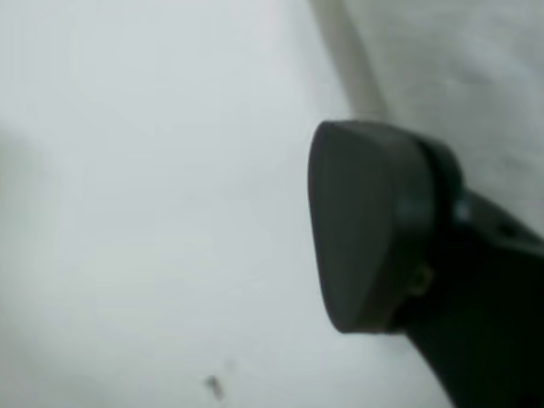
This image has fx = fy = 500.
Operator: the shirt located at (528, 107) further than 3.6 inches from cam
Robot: yes
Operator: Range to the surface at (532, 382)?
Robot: 2.8 inches
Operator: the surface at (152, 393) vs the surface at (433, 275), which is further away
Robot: the surface at (152, 393)
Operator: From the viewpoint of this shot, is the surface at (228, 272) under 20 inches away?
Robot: yes
